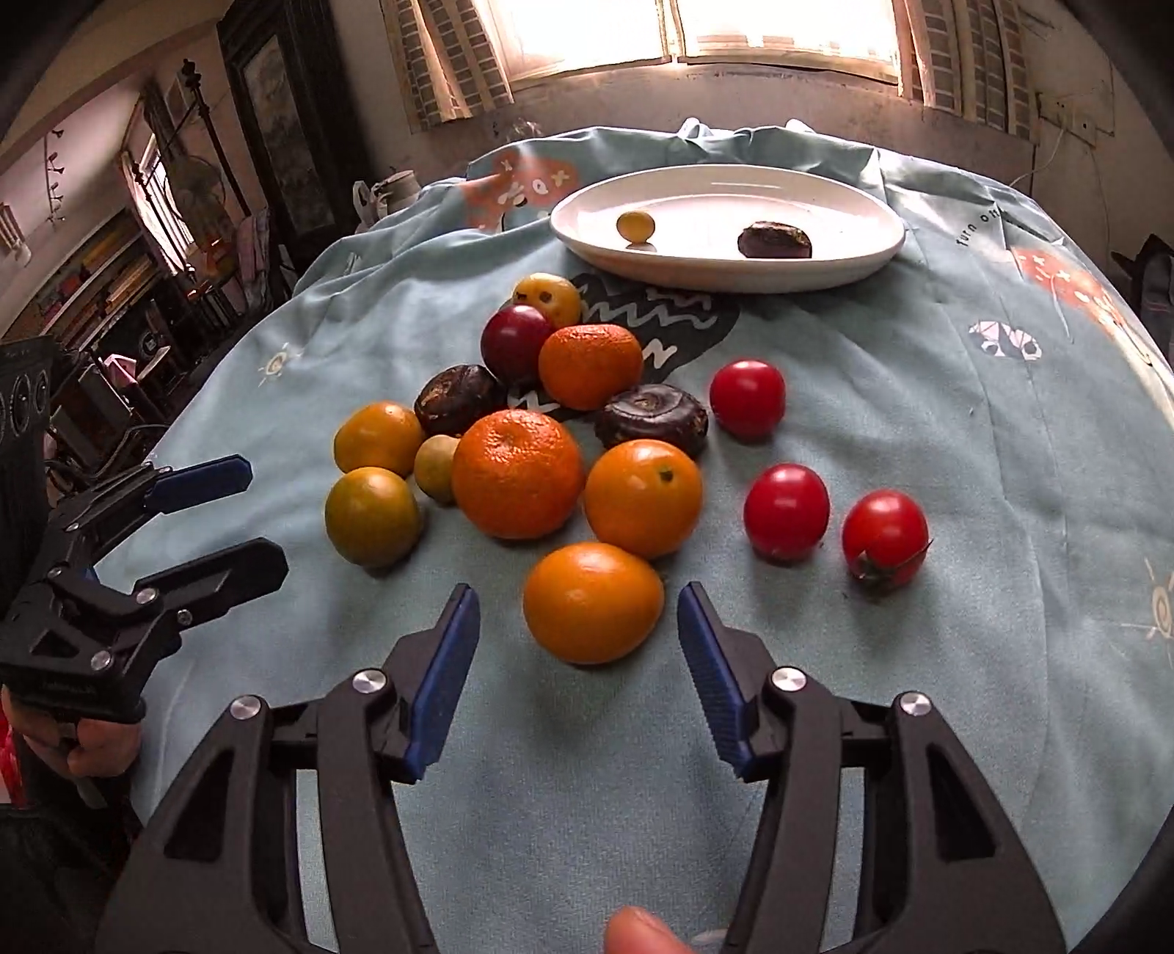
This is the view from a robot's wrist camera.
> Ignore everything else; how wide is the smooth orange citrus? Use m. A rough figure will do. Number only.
0.04
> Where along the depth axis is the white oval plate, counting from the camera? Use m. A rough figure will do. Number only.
0.19
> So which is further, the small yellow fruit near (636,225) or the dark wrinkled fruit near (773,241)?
small yellow fruit
